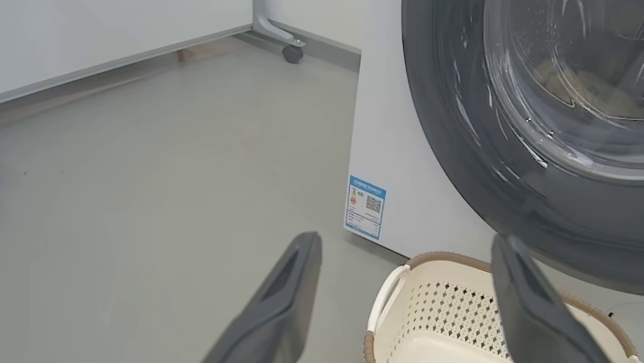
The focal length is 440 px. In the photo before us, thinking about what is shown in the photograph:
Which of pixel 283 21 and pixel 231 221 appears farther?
pixel 283 21

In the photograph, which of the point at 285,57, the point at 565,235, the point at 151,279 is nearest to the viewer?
the point at 565,235

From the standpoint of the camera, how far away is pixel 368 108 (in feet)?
2.044

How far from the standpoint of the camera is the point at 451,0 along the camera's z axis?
1.571 ft

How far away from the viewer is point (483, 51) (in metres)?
0.495

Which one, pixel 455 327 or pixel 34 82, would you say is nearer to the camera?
pixel 455 327

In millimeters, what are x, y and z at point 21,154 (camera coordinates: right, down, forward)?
(-597, -53, 988)

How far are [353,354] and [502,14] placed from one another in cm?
48.3

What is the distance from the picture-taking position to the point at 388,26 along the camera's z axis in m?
0.548

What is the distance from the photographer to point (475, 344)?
60.1 cm

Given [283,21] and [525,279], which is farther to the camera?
[283,21]

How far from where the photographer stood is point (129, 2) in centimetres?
115.6

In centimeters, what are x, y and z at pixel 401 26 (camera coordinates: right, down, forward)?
(9.2, -18.1, 50.7)

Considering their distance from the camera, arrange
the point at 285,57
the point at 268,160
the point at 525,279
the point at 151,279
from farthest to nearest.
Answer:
the point at 285,57 > the point at 268,160 > the point at 151,279 > the point at 525,279

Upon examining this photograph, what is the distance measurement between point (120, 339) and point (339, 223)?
1.253ft

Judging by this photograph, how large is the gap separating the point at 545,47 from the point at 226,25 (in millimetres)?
1157

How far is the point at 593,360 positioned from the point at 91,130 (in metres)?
1.163

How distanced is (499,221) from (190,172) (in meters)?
0.662

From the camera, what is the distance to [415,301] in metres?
0.594

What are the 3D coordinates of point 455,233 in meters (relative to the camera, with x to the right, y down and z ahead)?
(0.199, 0.079, 0.643)

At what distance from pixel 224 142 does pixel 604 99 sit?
0.807 metres

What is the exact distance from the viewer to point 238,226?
32.60 inches

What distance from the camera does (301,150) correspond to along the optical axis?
1047mm
